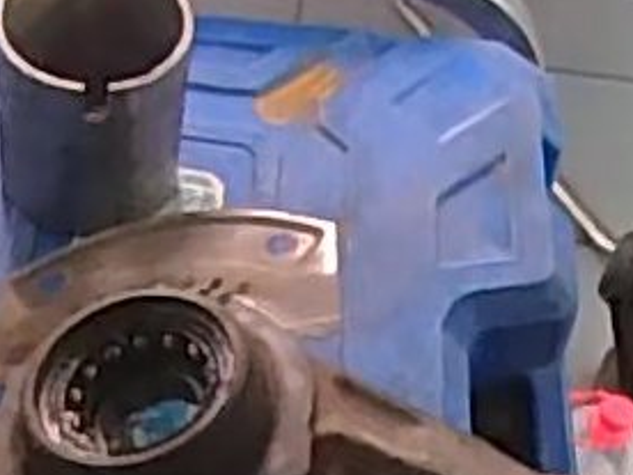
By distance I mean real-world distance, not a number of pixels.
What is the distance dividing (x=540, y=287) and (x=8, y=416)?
0.265 m

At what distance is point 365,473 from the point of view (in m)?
0.485

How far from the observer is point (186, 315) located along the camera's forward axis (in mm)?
489

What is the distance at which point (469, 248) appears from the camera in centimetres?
66.0

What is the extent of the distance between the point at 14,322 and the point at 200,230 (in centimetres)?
8.5

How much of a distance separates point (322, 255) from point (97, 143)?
4.73 inches

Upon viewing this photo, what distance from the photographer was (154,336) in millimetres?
497

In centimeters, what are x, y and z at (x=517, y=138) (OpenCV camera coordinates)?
(10.1, -5.0, 70.3)

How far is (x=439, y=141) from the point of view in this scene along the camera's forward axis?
70.3 centimetres

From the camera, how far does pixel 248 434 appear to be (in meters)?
0.470

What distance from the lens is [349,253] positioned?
2.147 ft

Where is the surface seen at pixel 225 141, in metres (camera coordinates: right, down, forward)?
(-0.047, -0.049, 0.690)

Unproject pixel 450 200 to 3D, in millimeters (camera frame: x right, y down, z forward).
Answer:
(65, -18, 678)

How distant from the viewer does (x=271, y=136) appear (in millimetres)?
694

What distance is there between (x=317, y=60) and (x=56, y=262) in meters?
0.222

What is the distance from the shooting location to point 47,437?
0.459m
